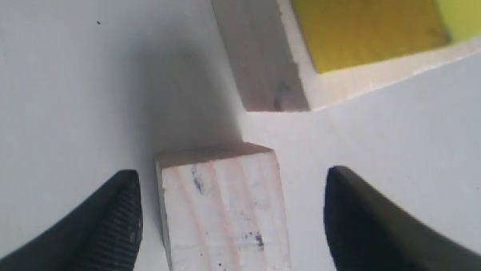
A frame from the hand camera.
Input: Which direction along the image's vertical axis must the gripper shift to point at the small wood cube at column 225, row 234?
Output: Down.
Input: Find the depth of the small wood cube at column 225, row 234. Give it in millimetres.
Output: 150 mm.
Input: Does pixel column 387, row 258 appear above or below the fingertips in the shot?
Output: Below.
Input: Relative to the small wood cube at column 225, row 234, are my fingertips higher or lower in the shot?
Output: Higher.
